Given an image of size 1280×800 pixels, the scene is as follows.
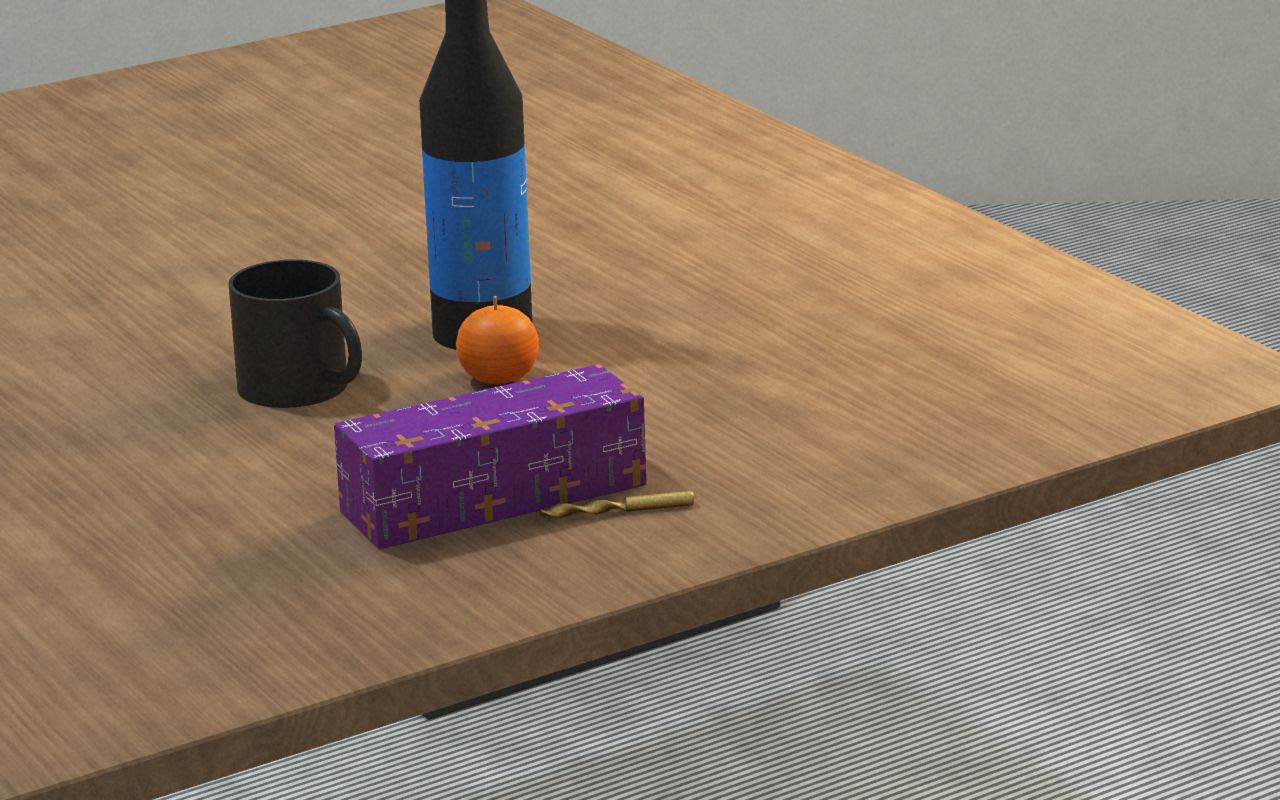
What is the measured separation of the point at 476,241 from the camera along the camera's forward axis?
8.081ft

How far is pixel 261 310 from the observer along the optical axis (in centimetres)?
238.6

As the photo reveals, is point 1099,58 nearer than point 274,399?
No

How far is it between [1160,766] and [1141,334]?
1.383m

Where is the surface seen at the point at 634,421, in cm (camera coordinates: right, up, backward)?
(-0.4, -1.4, -225.3)

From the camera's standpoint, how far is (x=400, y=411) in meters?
2.238

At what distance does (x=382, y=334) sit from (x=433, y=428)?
13.25 inches

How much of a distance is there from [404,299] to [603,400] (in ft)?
1.298

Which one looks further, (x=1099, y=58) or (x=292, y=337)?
(x=1099, y=58)

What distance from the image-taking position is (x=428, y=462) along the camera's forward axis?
86.21 inches

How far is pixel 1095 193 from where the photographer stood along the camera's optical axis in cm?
543.9

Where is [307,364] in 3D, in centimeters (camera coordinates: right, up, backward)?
(-23.9, 2.5, -240.4)

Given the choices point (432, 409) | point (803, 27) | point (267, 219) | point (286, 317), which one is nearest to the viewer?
point (432, 409)

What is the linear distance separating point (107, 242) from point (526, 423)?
646 millimetres

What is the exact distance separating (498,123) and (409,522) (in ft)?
1.212

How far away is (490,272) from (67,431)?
332 millimetres

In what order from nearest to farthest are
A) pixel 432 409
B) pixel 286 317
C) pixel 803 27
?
pixel 432 409
pixel 286 317
pixel 803 27

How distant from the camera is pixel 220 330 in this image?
255.2cm

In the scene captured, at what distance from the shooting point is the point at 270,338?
2393 millimetres

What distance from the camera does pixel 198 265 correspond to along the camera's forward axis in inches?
105.46

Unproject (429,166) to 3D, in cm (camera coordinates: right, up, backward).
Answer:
(-15.4, 17.1, -245.8)

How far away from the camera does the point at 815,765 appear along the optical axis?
380.3 centimetres

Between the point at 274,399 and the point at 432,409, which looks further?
the point at 274,399
